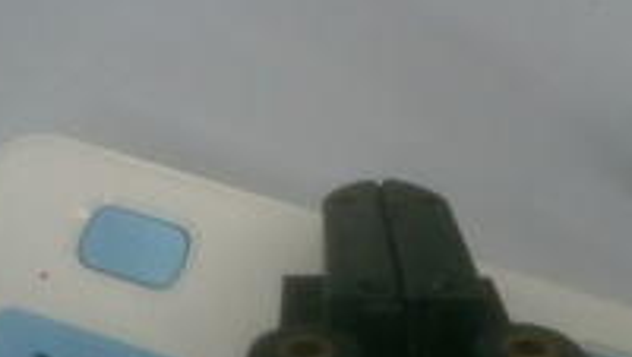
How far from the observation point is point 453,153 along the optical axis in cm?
15.7

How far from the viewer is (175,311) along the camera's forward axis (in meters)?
0.11

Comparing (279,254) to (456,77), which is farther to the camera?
(456,77)

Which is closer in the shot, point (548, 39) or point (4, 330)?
point (4, 330)

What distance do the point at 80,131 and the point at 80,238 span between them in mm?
47

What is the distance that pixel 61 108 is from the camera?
158mm

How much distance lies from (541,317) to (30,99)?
120mm

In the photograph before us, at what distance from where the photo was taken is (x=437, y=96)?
0.16 metres

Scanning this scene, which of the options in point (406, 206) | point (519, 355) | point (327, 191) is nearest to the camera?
point (519, 355)

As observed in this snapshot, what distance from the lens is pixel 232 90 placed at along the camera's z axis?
0.16 m

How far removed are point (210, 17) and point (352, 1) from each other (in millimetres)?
35

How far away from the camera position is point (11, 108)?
157mm

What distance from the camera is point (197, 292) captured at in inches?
4.47

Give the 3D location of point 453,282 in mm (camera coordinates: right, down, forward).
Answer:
(16, 12, 81)

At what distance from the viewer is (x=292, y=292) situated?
99 millimetres

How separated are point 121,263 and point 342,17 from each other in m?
0.09

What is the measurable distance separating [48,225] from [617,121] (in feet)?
0.42

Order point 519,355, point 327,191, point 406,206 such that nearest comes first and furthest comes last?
point 519,355 → point 406,206 → point 327,191

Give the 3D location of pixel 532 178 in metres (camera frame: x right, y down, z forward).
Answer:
(0.049, 0.000, 0.156)

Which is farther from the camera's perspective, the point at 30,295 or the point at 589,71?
the point at 589,71

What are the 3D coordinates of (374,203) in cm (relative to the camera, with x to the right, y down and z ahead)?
(0.9, 0.4, 10.5)

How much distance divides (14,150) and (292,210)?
51 millimetres

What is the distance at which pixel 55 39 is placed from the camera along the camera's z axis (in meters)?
0.16
